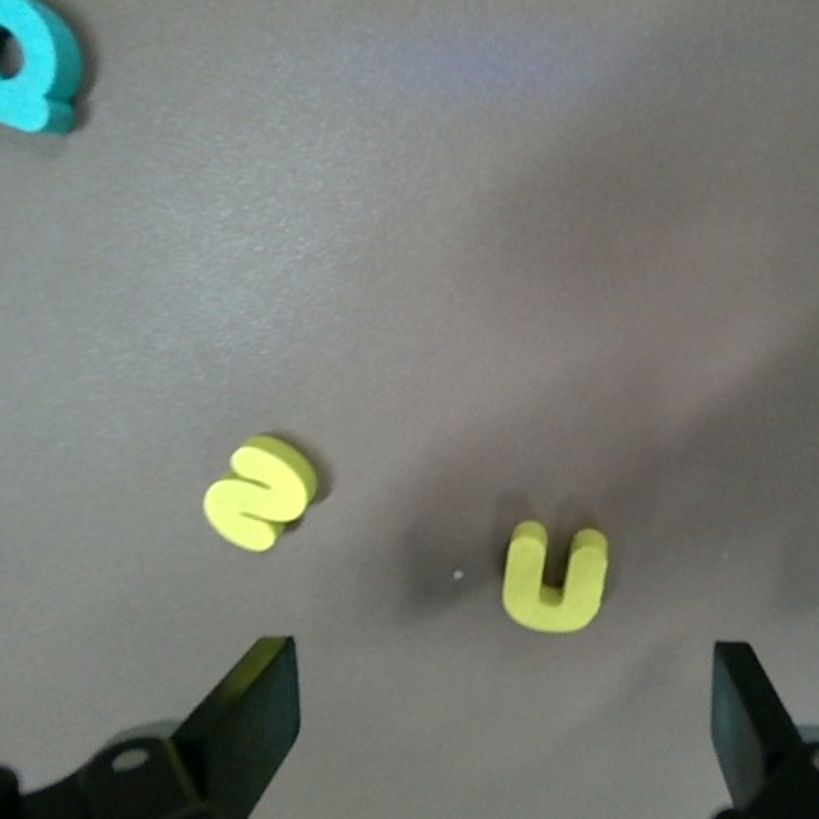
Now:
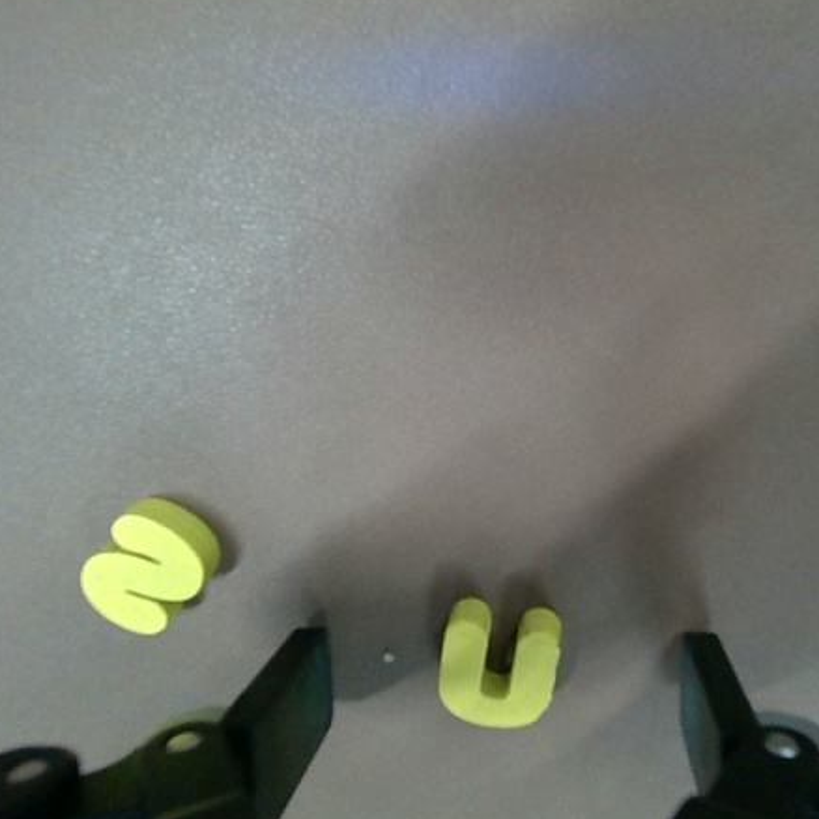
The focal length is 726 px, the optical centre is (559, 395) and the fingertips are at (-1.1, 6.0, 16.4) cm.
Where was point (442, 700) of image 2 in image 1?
[505, 608]
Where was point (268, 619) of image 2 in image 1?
[356, 541]
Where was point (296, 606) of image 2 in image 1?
[379, 530]
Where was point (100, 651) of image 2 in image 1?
[215, 569]
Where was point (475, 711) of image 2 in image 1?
[534, 617]
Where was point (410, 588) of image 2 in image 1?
[478, 512]
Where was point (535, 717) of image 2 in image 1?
[586, 621]
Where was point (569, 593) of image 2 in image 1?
[615, 516]
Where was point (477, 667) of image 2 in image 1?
[535, 580]
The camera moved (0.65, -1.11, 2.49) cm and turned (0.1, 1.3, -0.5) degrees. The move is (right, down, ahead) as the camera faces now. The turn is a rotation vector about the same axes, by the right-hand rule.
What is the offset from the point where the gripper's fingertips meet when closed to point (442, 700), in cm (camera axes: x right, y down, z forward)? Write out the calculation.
In image 1: (505, 608)
Lens distortion: small
Without the rotation = (505, 608) rotated by (-0.1, -1.3, 0.5) degrees = (487, 609)
Disparity in y = 609 - 700 = -91 px
Pixels from centre = 609 - 395 = 214 px
Depth = (focal length × move down - pixels from centre × move ahead) / disparity = (726 × (-1.11) - 214 × 2.49) / (-91) = (-805.86 - 532.86) / (-91) = -1338.72 / (-91) = 14.7 cm
Right of the camera = (x - centre x) × depth / focal length = (442 - 559) × 14.7 / 726 = -2.4 cm
Down from the camera = (y - centre y) × depth / focal length = (700 - 395) × 14.7 / 726 = 6.2 cm
From the fingertips = (right, down, depth) - fingertips = (-2.4, 6.2, 14.7) - (-1.1, 6.0, 16.4) = (-1.3, 0.2, -1.7) cm
If I closed now, would that point be between the fingertips? yes
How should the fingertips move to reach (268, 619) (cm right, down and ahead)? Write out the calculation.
In image 1: (356, 541)
Lens distortion: small
Without the rotation = (356, 541) rotated by (-0.1, -1.3, 0.5) degrees = (337, 541)
Disparity in y = 541 - 619 = -78 px
Pixels from centre = 541 - 395 = 146 px
Depth = (focal length × move down - pixels from centre × move ahead) / disparity = (726 × (-1.11) - 146 × 2.49) / (-78) = (-805.86 - 363.54) / (-78) = -1169.4 / (-78) = 15.0 cm
Right of the camera = (x - centre x) × depth / focal length = (268 - 559) × 15.0 / 726 = -6.0 cm
Down from the camera = (y - centre y) × depth / focal length = (619 - 395) × 15.0 / 726 = 4.6 cm
From the fingertips = (right, down, depth) - fingertips = (-6.0, 4.6, 15.0) - (-1.1, 6.0, 16.4) = (-4.9, -1.4, -1.4) cm
If I closed now, would that point be between the fingertips? maybe
